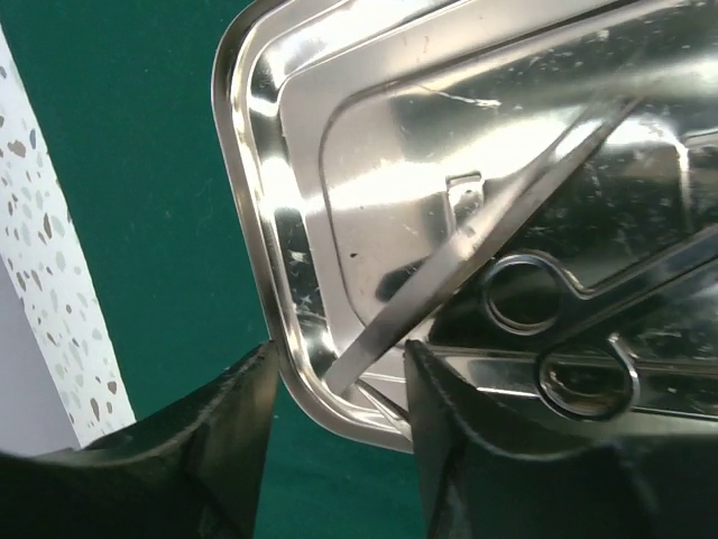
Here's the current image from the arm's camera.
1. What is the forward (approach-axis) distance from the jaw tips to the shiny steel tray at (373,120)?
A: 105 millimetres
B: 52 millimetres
B
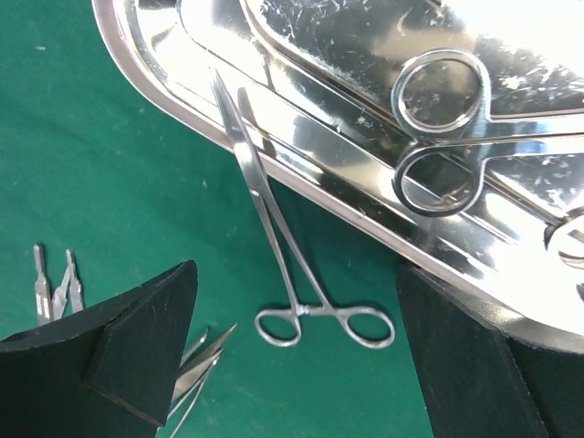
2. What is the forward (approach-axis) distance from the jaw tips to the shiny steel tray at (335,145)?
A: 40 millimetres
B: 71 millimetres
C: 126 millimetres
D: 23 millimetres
D
